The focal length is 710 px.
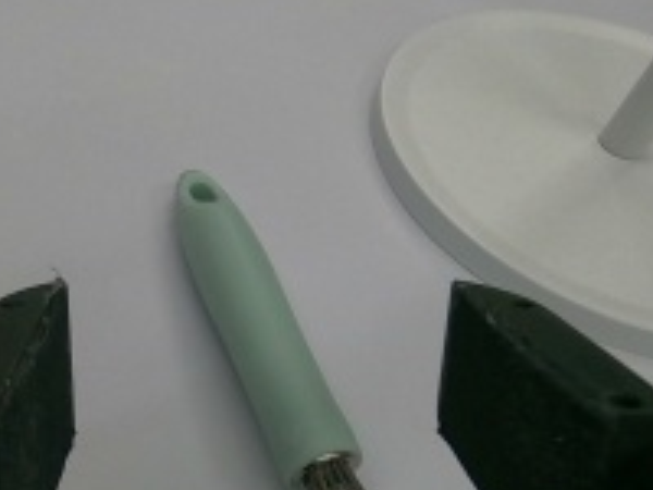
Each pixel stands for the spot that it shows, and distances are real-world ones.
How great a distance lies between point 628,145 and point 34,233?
0.802 ft

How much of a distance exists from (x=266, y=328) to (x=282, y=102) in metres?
0.141

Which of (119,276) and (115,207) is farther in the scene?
(115,207)

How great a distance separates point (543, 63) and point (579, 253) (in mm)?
127

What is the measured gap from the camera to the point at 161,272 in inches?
9.23

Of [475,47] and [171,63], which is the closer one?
[171,63]

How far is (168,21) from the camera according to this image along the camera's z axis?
0.338 metres

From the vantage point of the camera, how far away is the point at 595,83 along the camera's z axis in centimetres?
36.9

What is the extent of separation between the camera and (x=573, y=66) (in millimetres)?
375

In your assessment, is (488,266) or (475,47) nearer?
(488,266)

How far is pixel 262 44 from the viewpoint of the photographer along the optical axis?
0.342 meters

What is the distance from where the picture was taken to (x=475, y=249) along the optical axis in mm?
269

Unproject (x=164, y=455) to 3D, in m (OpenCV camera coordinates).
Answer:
(-0.045, 0.059, 0.191)

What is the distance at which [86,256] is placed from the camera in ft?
0.759

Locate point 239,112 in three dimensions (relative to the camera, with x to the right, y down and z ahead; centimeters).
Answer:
(-3.8, -5.6, 30.3)

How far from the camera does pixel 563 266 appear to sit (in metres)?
0.273

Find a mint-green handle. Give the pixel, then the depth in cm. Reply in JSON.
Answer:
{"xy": [266, 331], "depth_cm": 20.1}

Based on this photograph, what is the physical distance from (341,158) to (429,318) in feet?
0.266
